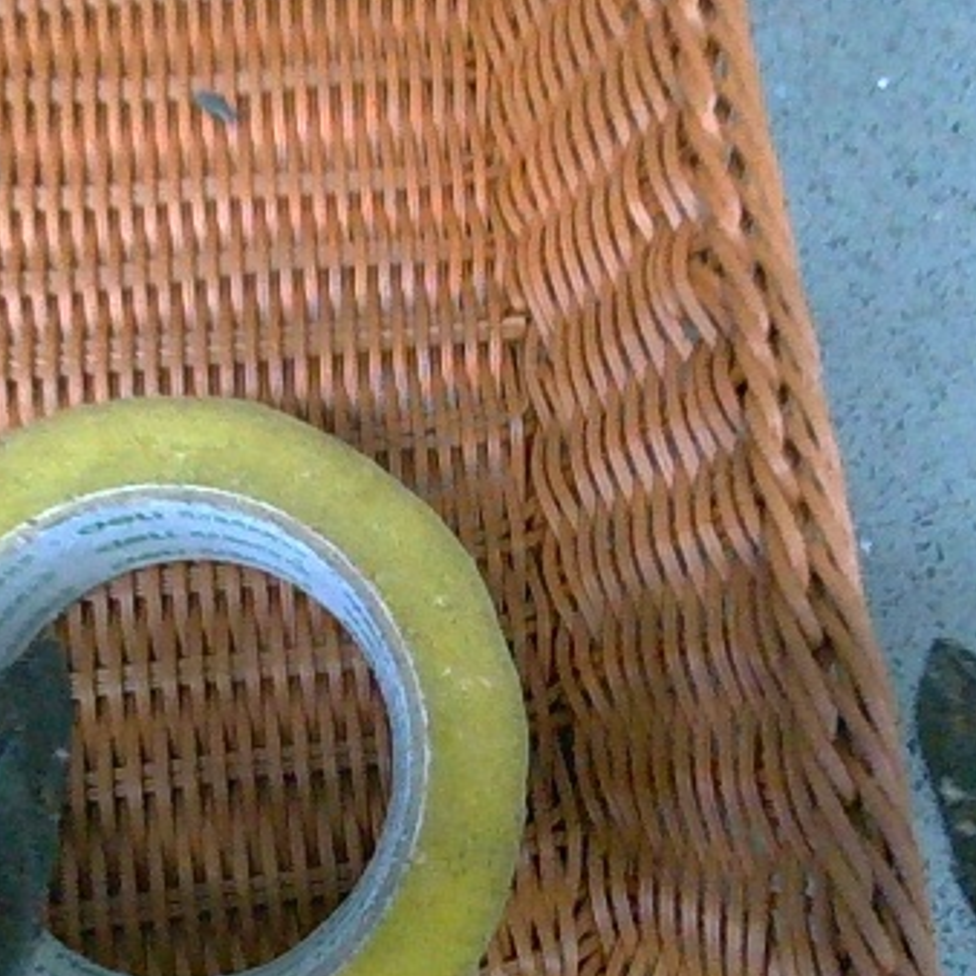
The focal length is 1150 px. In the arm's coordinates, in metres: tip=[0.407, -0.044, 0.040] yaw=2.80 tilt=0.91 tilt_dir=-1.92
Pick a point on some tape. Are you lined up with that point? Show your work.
Tape: at (102, 492)
Where the gripper would land if lowered straight down: (419, 749)
Offset right in the picture ≈ -0.048 m
Offset up in the picture ≈ 0.035 m
Picture right, in the arm's axes = (cos(yaw), sin(yaw)) = (cos(2.80), sin(2.80)) = (-0.942, 0.335)
Picture up, in the arm's axes = (-sin(yaw), cos(yaw)) = (-0.335, -0.942)
Move = offset right × picture right + offset up × picture up = -0.048 × (-0.942, 0.335) + 0.035 × (-0.335, -0.942) = (0.033, -0.049) m
Goal = tip + move = (0.407, -0.044) + (0.033, -0.049) = (0.440, -0.093) m
Length of the move = √(0.033² + (-0.049)²) = 0.059 m
Lined up (within 0.02 m)? 0.059 ≥ 0.02, so no
